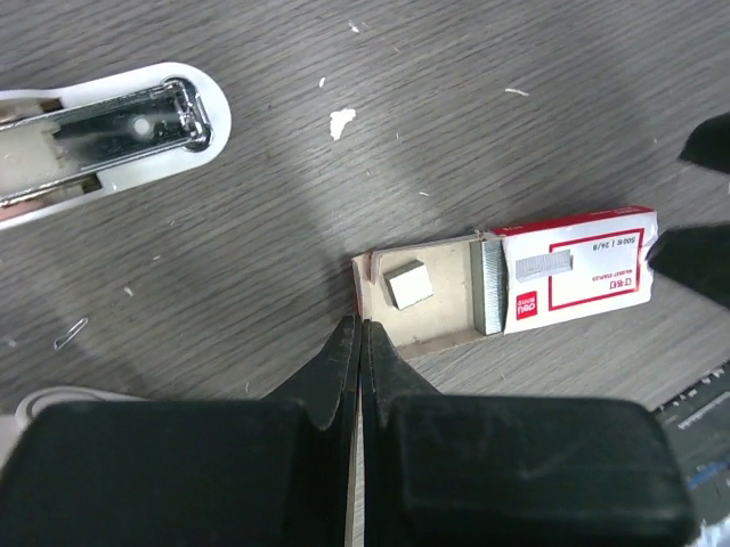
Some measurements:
Checking: how far is the surface at 637,274 from my camera right now?

0.178 metres

Would the surface at 667,356 be farther from the viewpoint than the surface at 468,25? Write 1 for yes and 0 for no.

1

Give the range difference of the surface at 495,295 relative to the surface at 408,90.

0.023 metres

